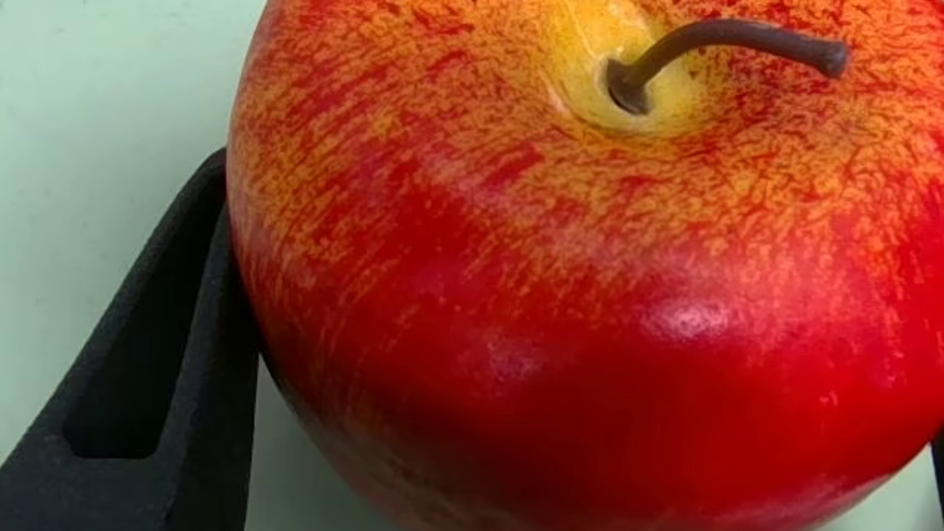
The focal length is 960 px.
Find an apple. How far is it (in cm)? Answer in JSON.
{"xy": [634, 262], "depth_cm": 6.9}
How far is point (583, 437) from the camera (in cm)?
6.9
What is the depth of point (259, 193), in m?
0.081
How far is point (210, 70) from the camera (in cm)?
15.9
